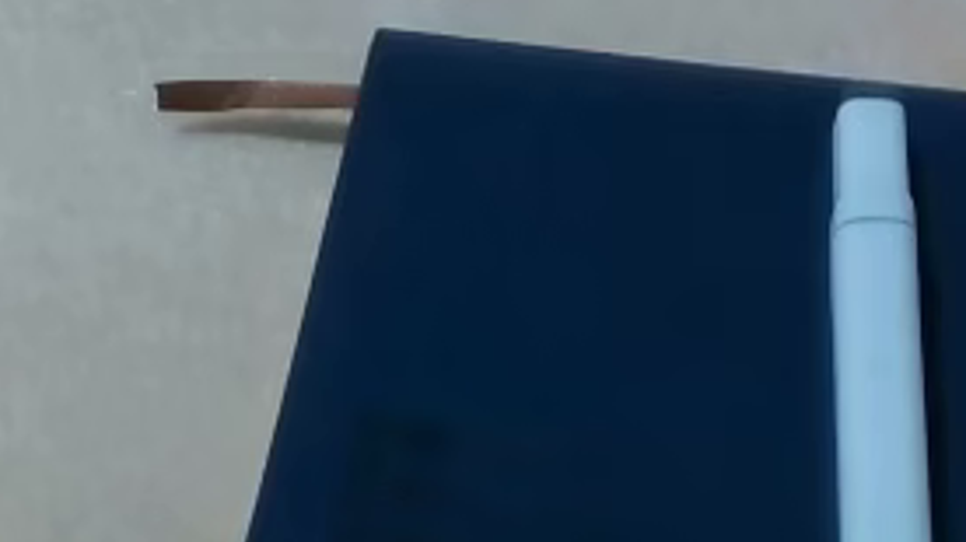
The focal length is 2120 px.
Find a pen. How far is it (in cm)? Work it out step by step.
Pixel: (876, 445)
Endpoints: (836, 454), (927, 450)
Apparent size = √((927 - 836)² + (454 - 450)²) = 91 px
Real size ≈ 1.6 cm
Depth = focal length × real size / apparent size = 2120 × 1.6 / 91 = 37.3 cm
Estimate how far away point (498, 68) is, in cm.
44.1
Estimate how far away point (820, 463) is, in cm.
38.7
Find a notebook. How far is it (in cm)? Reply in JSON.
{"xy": [565, 410], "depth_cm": 39.4}
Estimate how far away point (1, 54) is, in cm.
46.5
